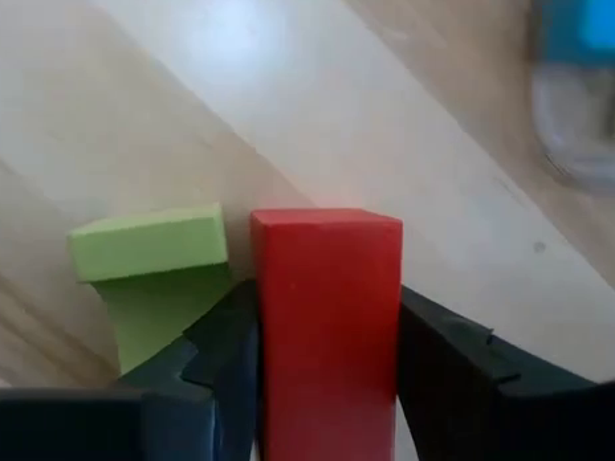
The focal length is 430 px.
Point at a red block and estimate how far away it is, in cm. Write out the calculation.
Location: (328, 249)
Opposite edges: (263, 335), (395, 335)
Apparent size = 395 - 263 = 132 px
True size ≈ 2.7 cm
Distance from the camera = focal length * true size / apparent size = 430 * 2.7 / 132 = 8.8 cm
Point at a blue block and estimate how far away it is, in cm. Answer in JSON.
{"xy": [609, 21], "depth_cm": 10.0}
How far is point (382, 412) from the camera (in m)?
0.09
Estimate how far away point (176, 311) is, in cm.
10.0
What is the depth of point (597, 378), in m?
0.13
